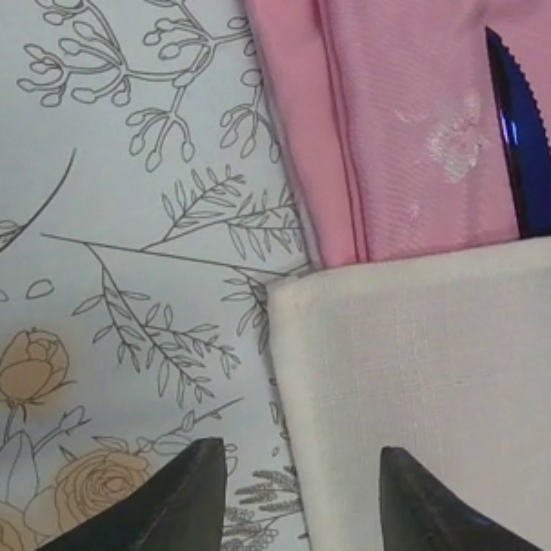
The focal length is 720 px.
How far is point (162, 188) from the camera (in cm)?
18.2
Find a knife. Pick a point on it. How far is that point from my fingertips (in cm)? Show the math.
Where the fingertips would meet: pixel (299, 462), depth ~ 14.9 cm
Knife: pixel (540, 206), depth ~ 22.2 cm
Forward = object depth - fingertip depth = 22.2 - 14.9 = 7.3 cm
Right of the fingertips ~ 7.5 cm
Down from the fingertips ~ -7.1 cm
Distance = sqrt(forward**2 + right**2 + down**2) = sqrt(7.3**2 + 7.5**2 + (-7.1)**2) = 12.6 cm
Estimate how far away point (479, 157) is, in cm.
20.8
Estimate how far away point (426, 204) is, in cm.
20.3
